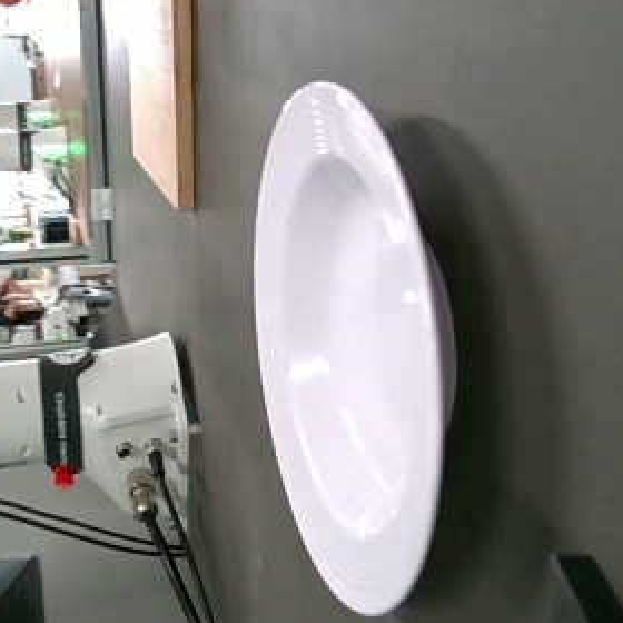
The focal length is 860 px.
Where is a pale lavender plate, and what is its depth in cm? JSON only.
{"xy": [352, 345], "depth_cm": 40.2}
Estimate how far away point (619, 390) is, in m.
0.236
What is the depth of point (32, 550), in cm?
94.3
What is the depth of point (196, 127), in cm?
74.9
